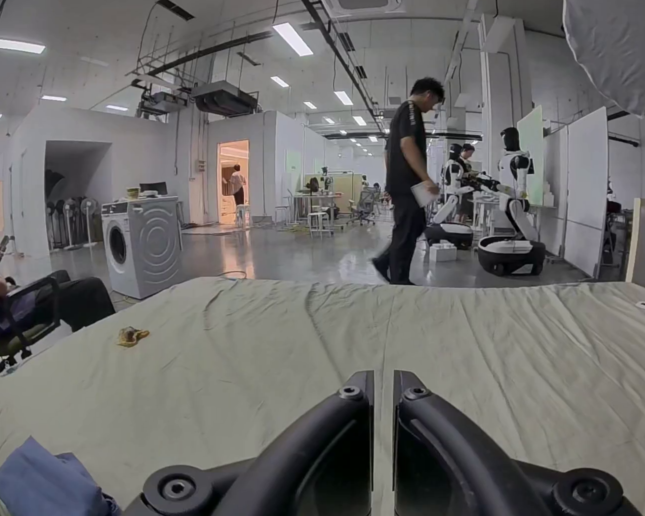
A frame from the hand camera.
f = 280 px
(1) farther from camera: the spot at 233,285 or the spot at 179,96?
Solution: The spot at 179,96, it's more distant.
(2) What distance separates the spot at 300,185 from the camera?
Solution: Depth: 24.7 feet.
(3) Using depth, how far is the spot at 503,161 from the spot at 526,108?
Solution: Roughly 12.3 feet.
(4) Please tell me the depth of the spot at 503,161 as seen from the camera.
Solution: About 7.9 feet from the camera.
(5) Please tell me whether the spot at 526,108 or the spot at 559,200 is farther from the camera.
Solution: The more distant is the spot at 526,108.
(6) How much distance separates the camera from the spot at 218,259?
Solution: The camera is 13.4 feet from the spot at 218,259.
